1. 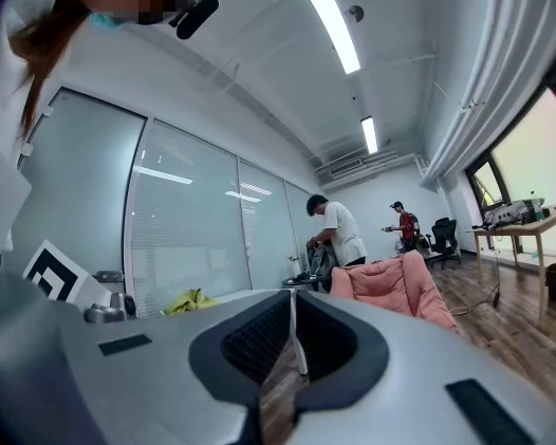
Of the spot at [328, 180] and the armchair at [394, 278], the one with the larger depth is the spot at [328, 180].
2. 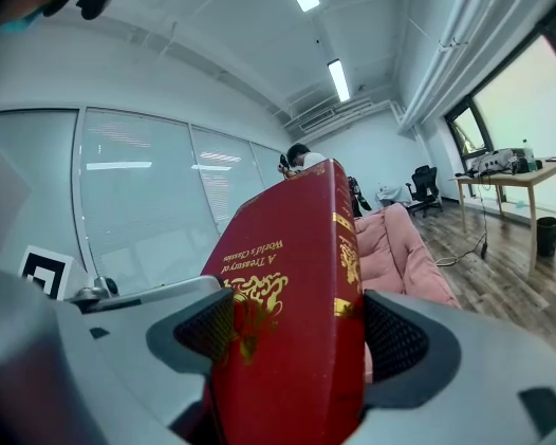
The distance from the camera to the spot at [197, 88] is 172 centimeters.
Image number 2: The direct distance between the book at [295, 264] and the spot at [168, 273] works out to 141 centimeters.
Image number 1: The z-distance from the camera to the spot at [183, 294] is 80 centimeters.
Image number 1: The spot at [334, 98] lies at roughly 220 centimeters from the camera.
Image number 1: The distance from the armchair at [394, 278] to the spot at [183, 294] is 127 centimeters.
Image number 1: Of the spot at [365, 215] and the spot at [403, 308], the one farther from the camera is the spot at [365, 215].
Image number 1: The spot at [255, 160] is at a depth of 231 centimeters.
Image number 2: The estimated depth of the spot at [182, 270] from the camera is 122 centimeters.
